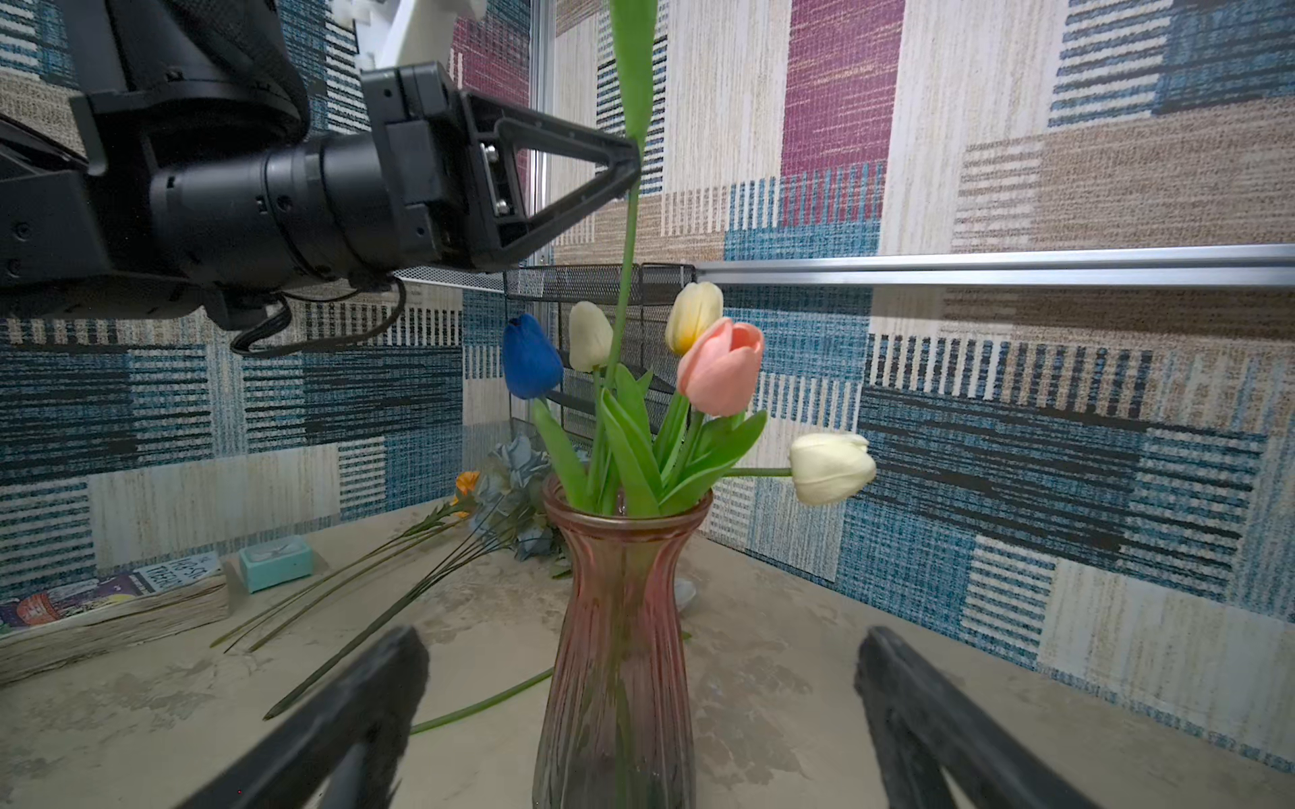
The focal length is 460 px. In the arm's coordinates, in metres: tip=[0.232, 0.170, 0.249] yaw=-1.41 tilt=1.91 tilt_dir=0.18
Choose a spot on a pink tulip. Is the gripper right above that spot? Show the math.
Pink tulip: pixel (722, 365)
Going straight down, the gripper lands: below the image
Offset right in the image ≈ 0.032 m
Offset up in the image ≈ 0.095 m
Image right, in the arm's axes = (cos(yaw), sin(yaw)) = (cos(-1.41), sin(-1.41)) = (0.160, -0.987)
Image up, in the arm's axes = (-sin(yaw), cos(yaw)) = (0.987, 0.160)
Move = offset right * image right + offset up * image up = 0.032 * (0.160, -0.987) + 0.095 * (0.987, 0.160) = (0.099, -0.016) m
New position = tip + move = (0.232, 0.170) + (0.099, -0.016) = (0.331, 0.154) m
Distance to move = sqrt(0.099^2 + (-0.016)^2) = 0.100 m
Lined up (within 0.02 m)? 0.100 >= 0.02, so no
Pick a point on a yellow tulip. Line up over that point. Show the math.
Yellow tulip: pixel (693, 315)
Going straight down, the gripper lands: below the image
Offset right in the image ≈ 0.030 m
Offset up in the image ≈ 0.187 m
Image right, in the arm's axes = (cos(yaw), sin(yaw)) = (cos(-1.41), sin(-1.41)) = (0.160, -0.987)
Image up, in the arm's axes = (-sin(yaw), cos(yaw)) = (0.987, 0.160)
Move = offset right * image right + offset up * image up = 0.030 * (0.160, -0.987) + 0.187 * (0.987, 0.160) = (0.189, 0.000) m
New position = tip + move = (0.232, 0.170) + (0.189, 0.000) = (0.421, 0.170) m
Distance to move = sqrt(0.189^2 + 0.000^2) = 0.189 m
Lined up to begin with (within 0.02 m)? 0.189 >= 0.02, so no
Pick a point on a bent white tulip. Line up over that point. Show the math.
Bent white tulip: pixel (831, 467)
Going straight down, the gripper lands: below the image
Offset right in the image ≈ 0.100 m
Offset up in the image ≈ 0.138 m
Image right, in the arm's axes = (cos(yaw), sin(yaw)) = (cos(-1.41), sin(-1.41)) = (0.160, -0.987)
Image up, in the arm's axes = (-sin(yaw), cos(yaw)) = (0.987, 0.160)
Move = offset right * image right + offset up * image up = 0.100 * (0.160, -0.987) + 0.138 * (0.987, 0.160) = (0.152, -0.077) m
New position = tip + move = (0.232, 0.170) + (0.152, -0.077) = (0.384, 0.093) m
Distance to move = sqrt(0.152^2 + (-0.077)^2) = 0.170 m
Lined up to begin with (within 0.02 m)? 0.170 >= 0.02, so no
